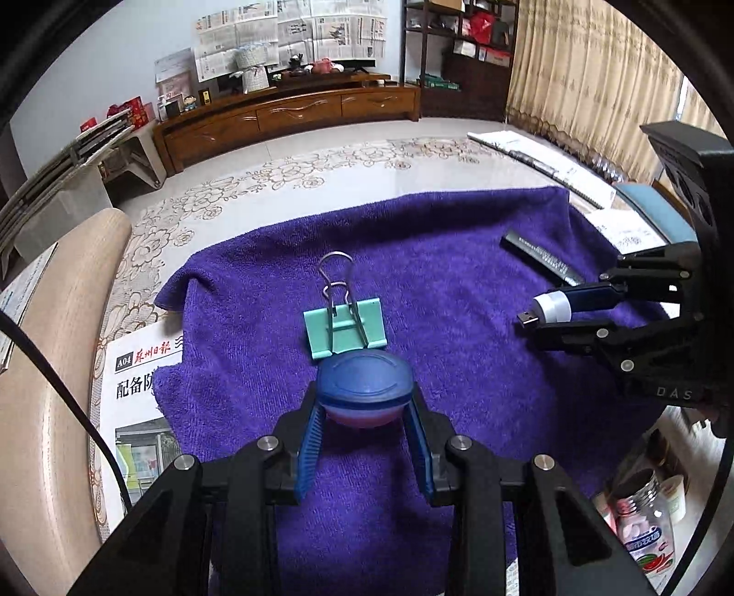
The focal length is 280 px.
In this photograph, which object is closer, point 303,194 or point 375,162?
point 303,194

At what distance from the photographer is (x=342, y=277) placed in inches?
7.39

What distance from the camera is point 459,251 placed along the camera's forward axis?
0.204 metres

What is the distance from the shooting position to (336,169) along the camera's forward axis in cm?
30.0

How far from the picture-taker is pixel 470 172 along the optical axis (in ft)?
1.003

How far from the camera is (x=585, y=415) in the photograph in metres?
0.125

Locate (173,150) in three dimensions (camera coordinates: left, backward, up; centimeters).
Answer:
(119.7, -124.1, 106.7)

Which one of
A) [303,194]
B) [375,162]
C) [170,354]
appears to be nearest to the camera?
[170,354]

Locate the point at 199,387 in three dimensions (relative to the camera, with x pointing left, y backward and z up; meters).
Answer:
(0.073, -0.109, -0.030)

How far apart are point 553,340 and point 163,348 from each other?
0.828 feet

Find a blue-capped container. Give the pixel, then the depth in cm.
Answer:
(365, 381), 9.5 cm

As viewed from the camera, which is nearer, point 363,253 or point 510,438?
point 510,438

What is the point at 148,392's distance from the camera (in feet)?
0.468

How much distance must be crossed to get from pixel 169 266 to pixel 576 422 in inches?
13.15

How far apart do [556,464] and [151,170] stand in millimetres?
2026

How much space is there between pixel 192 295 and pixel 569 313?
0.753ft

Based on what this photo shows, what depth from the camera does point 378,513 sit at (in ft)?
0.347

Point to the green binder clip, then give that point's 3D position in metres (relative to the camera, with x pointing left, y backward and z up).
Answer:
[344, 328], at (0.010, -0.149, -0.005)

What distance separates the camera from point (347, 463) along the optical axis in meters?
0.121
